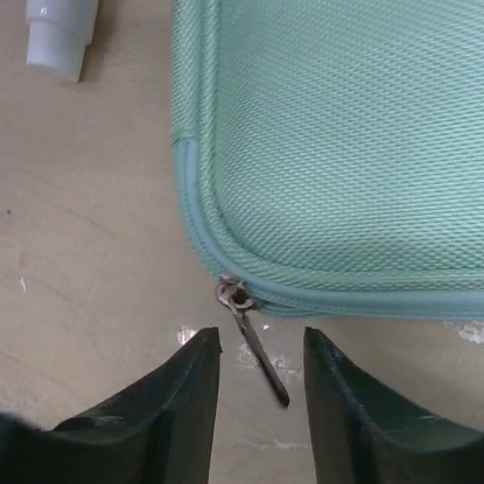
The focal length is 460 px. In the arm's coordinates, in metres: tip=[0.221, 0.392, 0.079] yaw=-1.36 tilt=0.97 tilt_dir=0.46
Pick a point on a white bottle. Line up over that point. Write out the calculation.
White bottle: pixel (62, 21)
Spot straight below the gripper: (309, 330)
Error right in the image ≈ -0.111 m
Error up in the image ≈ 0.147 m
Image right, in the arm's axes = (cos(yaw), sin(yaw)) = (cos(-1.36), sin(-1.36)) = (0.209, -0.978)
Image up, in the arm's axes = (-sin(yaw), cos(yaw)) = (0.978, 0.209)
Move = error right × image right + error up × image up = -0.111 × (0.209, -0.978) + 0.147 × (0.978, 0.209) = (0.121, 0.139) m
Goal = tip + move = (0.221, 0.392) + (0.121, 0.139) = (0.342, 0.531) m
Length of the move = √(0.121² + 0.139²) = 0.184 m
Already lined up (within 0.02 m)? 0.184 ≥ 0.02, so no
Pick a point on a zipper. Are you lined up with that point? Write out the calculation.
Zipper: pixel (233, 295)
Spot straight below the gripper: (309, 330)
Error right in the image ≈ 0.005 m (measured in the arm's xy plane; from this camera angle, the point appears left of the landing spot)
Error up in the image ≈ 0.013 m
Image right, in the arm's axes = (cos(yaw), sin(yaw)) = (cos(-1.36), sin(-1.36)) = (0.209, -0.978)
Image up, in the arm's axes = (-sin(yaw), cos(yaw)) = (0.978, 0.209)
Move = error right × image right + error up × image up = 0.005 × (0.209, -0.978) + 0.013 × (0.978, 0.209) = (0.014, -0.002) m
Goal = tip + move = (0.221, 0.392) + (0.014, -0.002) = (0.235, 0.390) m
Length of the move = √(0.014² + (-0.002)²) = 0.014 m
Lined up (within 0.02 m)? 0.014 < 0.02, so yes
